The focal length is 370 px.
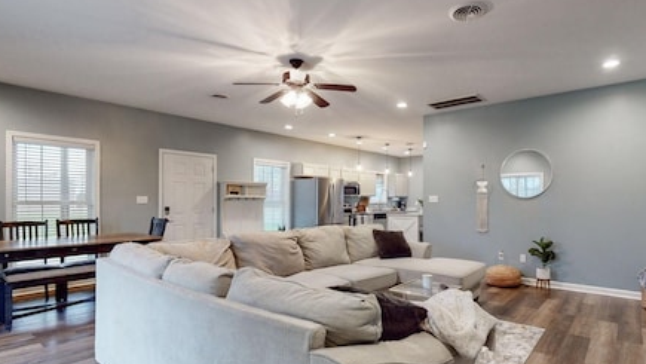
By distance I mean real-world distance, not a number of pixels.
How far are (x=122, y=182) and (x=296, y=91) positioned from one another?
141 inches

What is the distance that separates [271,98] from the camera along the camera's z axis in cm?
400

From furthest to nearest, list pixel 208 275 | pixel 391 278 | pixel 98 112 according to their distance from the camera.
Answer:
pixel 98 112 > pixel 391 278 > pixel 208 275

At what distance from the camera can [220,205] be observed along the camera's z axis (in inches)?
275

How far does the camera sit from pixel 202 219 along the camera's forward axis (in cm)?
676

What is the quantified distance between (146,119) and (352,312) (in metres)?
5.76

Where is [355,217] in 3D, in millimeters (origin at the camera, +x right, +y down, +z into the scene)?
(817, 848, 8548)

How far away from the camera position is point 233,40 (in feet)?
11.1

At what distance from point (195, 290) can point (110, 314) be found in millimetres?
1057

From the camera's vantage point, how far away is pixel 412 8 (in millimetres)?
2698

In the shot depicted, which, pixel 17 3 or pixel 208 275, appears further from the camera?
pixel 17 3

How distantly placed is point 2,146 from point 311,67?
155 inches

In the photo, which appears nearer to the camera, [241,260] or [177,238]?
[241,260]

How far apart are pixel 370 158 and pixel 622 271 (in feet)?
23.8

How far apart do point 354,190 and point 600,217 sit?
5.34 meters

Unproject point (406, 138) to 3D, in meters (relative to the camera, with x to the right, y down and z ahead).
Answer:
(1.95, -0.97, 8.32)

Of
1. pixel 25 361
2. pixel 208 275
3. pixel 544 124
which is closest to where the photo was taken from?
pixel 208 275

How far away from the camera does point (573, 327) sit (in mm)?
3140

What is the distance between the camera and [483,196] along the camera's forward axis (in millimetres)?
5270

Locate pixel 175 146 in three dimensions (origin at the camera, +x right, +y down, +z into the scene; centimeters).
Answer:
(-238, -57, 643)

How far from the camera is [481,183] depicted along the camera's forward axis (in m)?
5.27

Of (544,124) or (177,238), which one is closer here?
(544,124)

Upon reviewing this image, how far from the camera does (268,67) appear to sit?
4047mm
